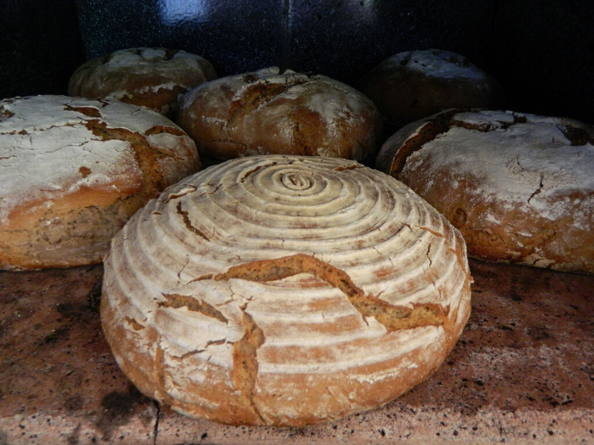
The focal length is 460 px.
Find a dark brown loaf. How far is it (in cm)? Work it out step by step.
Position in the image: (279, 117)
Edge pixels: (180, 112), (379, 123)
Size in pixels = √((379 - 180)² + (123 - 112)²) = 199 px
Real size ≈ 24.2 cm
Distance from the camera = focal length × real size / size in pixels = 460 × 24.2 / 199 = 55.9 cm
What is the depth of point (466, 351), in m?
0.349
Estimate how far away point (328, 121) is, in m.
0.538
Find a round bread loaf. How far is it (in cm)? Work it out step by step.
Position in the image: (285, 291)
Edge pixels: (101, 306), (469, 276)
Size in pixels = √((469 - 101)² + (306 - 276)²) = 369 px
Real size ≈ 23.8 cm
Distance from the camera = focal length × real size / size in pixels = 460 × 23.8 / 369 = 29.7 cm
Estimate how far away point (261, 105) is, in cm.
55.6
